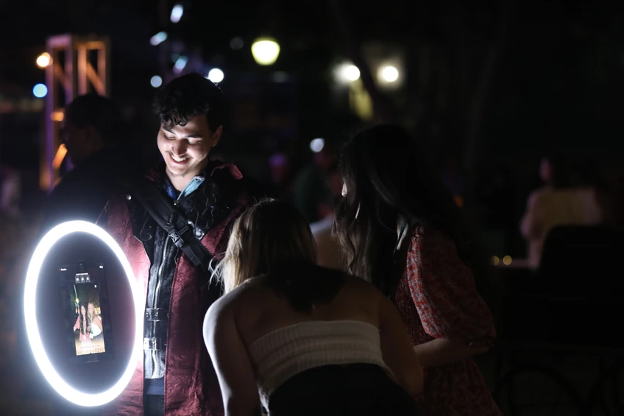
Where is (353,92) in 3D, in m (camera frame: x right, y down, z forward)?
(1.40, -3.90, 29.09)

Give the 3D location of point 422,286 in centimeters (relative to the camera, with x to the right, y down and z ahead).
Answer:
(36, 26, 287)

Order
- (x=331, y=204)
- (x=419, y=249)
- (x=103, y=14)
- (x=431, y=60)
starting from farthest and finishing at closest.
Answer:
(x=431, y=60) → (x=103, y=14) → (x=331, y=204) → (x=419, y=249)

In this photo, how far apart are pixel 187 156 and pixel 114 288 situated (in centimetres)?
57

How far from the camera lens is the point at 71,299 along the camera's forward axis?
10.1 ft

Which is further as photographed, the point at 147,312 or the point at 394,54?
the point at 394,54

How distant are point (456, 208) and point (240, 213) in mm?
816

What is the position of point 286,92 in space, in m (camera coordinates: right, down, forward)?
(-0.62, -2.81, 20.93)

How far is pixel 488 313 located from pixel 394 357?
46 centimetres

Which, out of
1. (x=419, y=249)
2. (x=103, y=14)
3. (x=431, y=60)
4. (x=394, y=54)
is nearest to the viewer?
(x=419, y=249)

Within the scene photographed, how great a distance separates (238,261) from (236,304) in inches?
9.1

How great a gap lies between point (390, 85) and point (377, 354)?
98.7 ft

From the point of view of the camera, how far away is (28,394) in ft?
25.2

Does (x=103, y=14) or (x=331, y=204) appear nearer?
(x=331, y=204)

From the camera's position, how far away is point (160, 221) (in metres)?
3.22

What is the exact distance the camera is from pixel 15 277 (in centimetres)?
826

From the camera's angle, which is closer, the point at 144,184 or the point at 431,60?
the point at 144,184

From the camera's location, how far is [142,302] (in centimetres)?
319

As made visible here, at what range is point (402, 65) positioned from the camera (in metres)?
29.5

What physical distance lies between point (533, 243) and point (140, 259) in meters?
6.33

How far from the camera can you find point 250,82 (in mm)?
20382

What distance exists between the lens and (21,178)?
60.8ft

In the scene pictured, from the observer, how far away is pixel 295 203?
1006 centimetres
